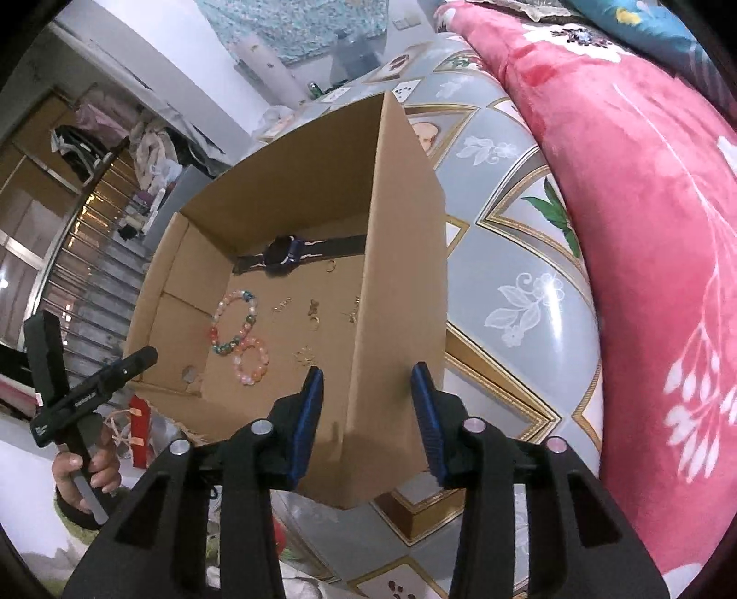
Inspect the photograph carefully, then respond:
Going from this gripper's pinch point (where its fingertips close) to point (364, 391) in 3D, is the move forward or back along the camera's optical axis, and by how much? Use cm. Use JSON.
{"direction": "back", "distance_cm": 3.3}

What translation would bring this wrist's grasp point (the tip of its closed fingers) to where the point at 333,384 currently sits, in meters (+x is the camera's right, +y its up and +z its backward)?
(-0.027, -0.027, -0.093)

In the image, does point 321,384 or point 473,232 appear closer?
point 321,384

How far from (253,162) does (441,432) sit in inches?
10.09

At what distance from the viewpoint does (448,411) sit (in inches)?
3.35

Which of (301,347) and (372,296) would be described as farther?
(301,347)

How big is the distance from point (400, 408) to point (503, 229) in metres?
0.150

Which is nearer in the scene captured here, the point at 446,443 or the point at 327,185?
the point at 446,443

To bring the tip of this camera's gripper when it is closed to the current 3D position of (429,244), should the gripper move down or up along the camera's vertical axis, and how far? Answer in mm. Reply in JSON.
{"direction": "up", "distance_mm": 74}

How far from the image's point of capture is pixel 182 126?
1.371 meters

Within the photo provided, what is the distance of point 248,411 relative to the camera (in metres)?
0.257

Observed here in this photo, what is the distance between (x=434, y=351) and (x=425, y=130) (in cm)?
25.2

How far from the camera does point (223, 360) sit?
30.6cm

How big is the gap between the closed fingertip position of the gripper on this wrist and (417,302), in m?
0.048

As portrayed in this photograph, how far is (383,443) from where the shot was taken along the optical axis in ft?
0.346

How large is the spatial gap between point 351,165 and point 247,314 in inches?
7.97

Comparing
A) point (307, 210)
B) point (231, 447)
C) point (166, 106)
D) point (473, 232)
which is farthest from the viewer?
point (166, 106)

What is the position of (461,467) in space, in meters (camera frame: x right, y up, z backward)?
(0.026, -0.044, -0.065)

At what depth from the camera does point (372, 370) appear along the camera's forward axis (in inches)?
4.02

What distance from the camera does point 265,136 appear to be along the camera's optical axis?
0.549m

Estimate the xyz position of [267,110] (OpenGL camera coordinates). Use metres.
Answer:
(-0.688, 1.356, -1.552)

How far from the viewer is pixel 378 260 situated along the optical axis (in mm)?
113

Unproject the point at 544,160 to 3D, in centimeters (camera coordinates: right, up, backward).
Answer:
(16.6, 13.5, -20.0)

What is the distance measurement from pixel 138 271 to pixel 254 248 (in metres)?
2.545

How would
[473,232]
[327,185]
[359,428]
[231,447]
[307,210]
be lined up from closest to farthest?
[231,447] → [359,428] → [473,232] → [327,185] → [307,210]

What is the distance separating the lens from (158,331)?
0.264 metres

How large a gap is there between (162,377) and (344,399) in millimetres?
225
